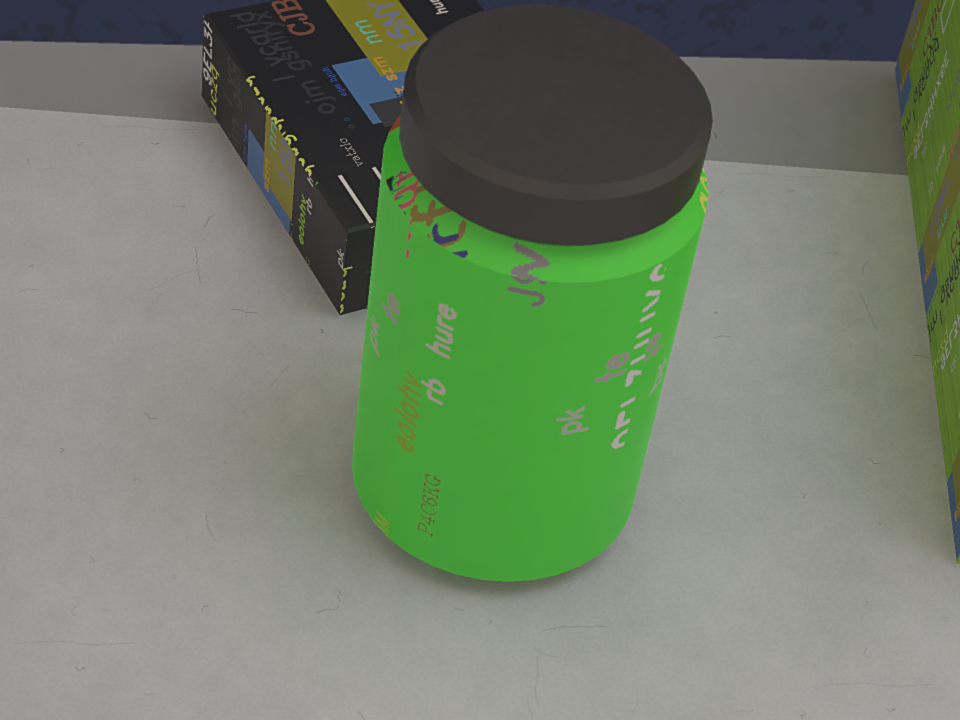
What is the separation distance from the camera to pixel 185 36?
88.1 cm

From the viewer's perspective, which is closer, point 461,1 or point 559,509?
point 559,509

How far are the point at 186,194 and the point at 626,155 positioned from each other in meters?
0.183

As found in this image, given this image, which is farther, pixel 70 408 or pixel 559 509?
pixel 70 408

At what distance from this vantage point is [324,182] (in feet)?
1.651

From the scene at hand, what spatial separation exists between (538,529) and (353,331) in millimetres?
92

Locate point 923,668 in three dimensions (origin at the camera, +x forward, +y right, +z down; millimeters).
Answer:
(454, 97, 67)

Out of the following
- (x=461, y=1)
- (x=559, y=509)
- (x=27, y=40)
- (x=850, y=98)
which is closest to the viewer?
(x=559, y=509)

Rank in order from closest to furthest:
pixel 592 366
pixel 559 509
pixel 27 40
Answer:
pixel 592 366 < pixel 559 509 < pixel 27 40

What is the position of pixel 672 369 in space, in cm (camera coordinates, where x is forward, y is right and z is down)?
(51.2, 4.7, 0.2)

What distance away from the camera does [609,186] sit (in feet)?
1.246

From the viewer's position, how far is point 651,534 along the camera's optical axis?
473 millimetres

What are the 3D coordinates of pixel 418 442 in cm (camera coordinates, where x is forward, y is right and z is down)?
(43.0, -1.3, 1.7)

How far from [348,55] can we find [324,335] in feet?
0.263

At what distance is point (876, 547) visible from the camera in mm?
478

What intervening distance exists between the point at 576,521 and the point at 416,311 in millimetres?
65

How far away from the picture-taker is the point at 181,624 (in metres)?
0.440

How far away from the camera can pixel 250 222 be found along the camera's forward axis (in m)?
0.533

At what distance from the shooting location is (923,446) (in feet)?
1.649

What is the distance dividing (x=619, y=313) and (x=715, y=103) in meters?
0.208

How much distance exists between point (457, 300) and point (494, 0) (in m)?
0.508

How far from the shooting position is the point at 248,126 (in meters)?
0.537
